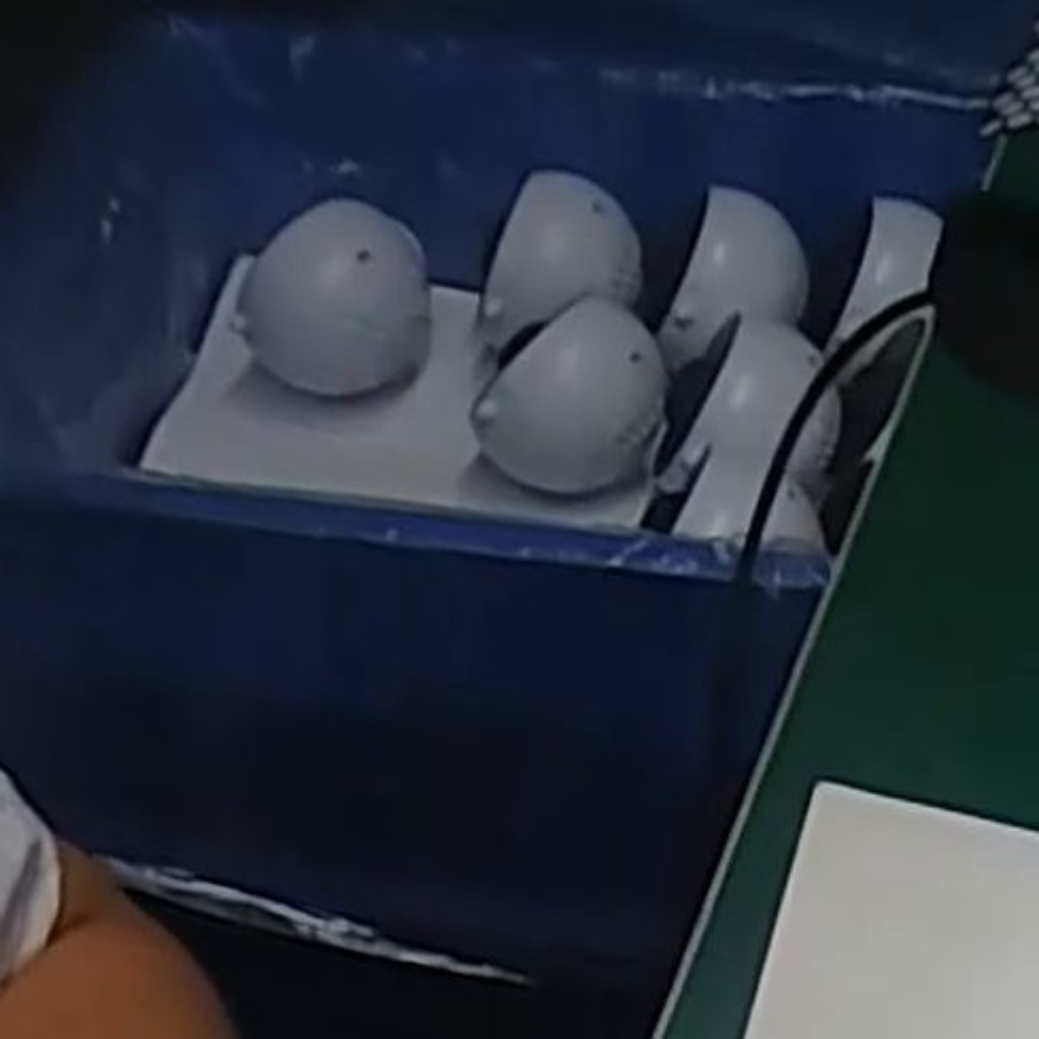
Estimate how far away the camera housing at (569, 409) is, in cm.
91.1
